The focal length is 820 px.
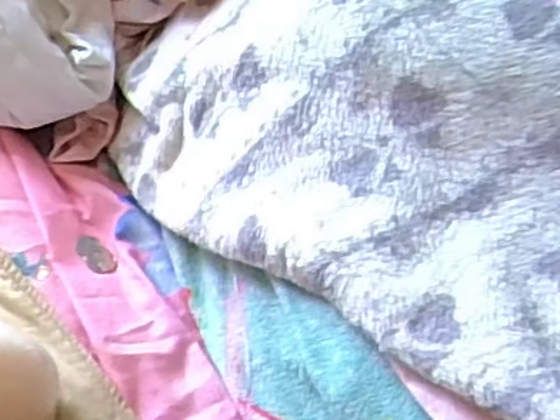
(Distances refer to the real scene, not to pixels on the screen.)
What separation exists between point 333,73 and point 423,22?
52mm

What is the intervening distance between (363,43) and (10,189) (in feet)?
0.865

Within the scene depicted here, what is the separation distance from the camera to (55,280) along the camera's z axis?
0.511 m

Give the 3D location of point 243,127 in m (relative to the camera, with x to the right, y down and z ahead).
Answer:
(-0.022, -0.048, 0.481)

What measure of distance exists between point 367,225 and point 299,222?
0.118 feet

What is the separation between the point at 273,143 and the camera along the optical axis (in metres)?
0.465

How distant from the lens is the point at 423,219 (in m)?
0.419

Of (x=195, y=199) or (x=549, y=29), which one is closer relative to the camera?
(x=549, y=29)

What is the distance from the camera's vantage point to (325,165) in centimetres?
45.1

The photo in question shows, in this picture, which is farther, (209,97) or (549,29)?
(209,97)

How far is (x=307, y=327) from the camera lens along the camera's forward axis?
1.419 ft

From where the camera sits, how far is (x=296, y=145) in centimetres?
46.0

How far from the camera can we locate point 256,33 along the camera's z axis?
0.489 m

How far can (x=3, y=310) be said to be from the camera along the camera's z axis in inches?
19.42

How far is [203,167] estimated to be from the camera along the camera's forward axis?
50.1 cm

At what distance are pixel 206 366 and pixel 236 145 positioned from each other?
0.134 metres

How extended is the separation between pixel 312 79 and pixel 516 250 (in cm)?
14.0

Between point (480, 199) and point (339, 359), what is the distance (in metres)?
0.104

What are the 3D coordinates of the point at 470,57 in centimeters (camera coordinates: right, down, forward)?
(9.3, -7.6, 43.4)

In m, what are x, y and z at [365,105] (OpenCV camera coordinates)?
(0.043, -0.055, 0.445)
